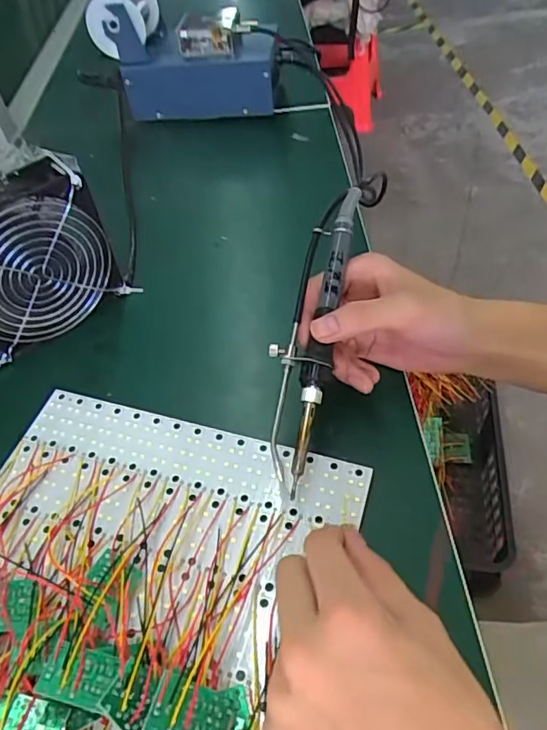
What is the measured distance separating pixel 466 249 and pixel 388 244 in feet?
0.767

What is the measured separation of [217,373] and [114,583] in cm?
17.3

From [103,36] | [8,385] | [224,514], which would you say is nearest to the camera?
[224,514]

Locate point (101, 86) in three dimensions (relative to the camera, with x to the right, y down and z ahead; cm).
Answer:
(-21.2, -34.3, 65.7)

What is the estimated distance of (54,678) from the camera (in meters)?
0.248

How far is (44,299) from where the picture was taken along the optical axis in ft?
1.339

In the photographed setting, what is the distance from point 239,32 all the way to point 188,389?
47.3cm

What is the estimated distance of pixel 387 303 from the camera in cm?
33.3

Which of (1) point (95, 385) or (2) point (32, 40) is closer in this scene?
(1) point (95, 385)

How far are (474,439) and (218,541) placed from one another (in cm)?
97.0

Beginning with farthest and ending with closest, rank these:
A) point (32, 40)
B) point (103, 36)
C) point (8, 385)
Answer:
point (32, 40) → point (103, 36) → point (8, 385)

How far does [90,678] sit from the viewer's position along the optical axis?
0.252m

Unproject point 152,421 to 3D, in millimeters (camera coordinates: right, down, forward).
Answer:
(-85, 40, 376)

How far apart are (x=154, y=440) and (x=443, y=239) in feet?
4.739

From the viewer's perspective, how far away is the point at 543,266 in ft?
5.100

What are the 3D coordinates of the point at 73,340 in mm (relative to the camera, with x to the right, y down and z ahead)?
(-162, -20, 431)

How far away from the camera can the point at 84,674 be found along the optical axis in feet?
0.828

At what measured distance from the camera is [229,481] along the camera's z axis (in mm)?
342

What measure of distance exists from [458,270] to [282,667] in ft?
4.926

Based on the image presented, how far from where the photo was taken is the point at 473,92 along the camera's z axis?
2436 millimetres

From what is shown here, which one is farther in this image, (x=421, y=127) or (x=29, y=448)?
(x=421, y=127)

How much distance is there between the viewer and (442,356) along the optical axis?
1.217 feet
